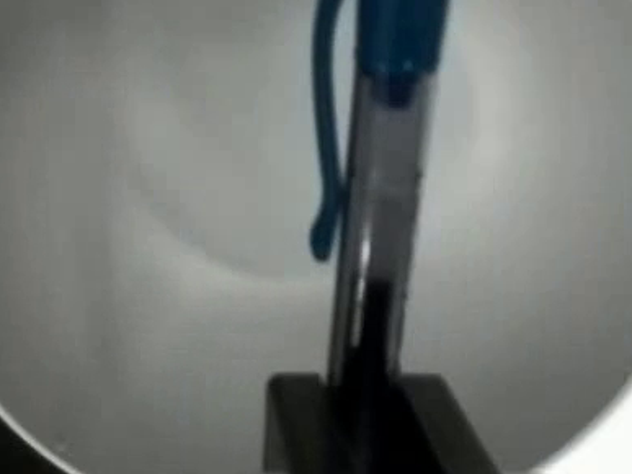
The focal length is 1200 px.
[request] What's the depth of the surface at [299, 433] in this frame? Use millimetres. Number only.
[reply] 149
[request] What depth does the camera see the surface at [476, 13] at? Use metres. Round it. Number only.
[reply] 0.30
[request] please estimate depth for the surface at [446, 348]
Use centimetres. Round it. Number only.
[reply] 33
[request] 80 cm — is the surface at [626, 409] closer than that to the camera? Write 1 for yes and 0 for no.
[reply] 1
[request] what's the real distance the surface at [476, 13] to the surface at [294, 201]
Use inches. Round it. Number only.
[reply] 3
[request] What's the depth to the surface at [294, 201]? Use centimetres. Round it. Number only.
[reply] 33
